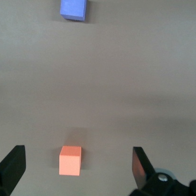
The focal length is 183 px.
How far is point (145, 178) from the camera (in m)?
0.114
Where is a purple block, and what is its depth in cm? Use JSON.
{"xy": [73, 5], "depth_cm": 46.5}
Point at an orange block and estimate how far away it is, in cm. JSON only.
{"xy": [70, 160], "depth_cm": 53.6}
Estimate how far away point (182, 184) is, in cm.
10.8
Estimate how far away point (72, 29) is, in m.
0.531
